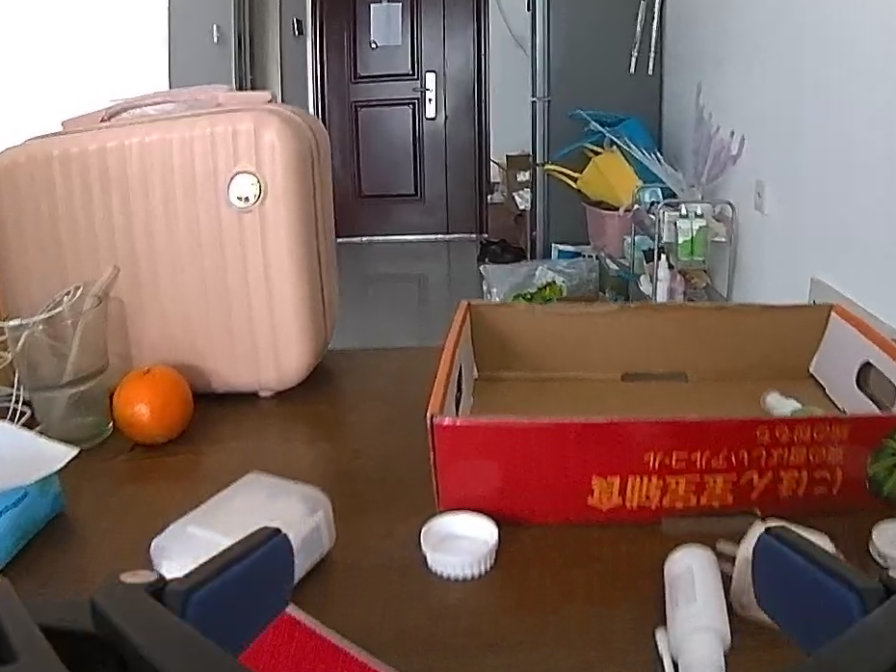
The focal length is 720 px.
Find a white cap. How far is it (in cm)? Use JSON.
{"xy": [461, 546], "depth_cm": 36.9}
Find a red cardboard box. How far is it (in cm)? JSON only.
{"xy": [685, 476], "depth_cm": 39.5}
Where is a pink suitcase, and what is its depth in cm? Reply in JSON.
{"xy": [165, 245], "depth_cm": 50.7}
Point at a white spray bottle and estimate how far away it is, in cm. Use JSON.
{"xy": [695, 616], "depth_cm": 29.6}
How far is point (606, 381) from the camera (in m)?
0.606
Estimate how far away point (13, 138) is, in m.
2.338
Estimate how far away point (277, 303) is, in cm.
53.7
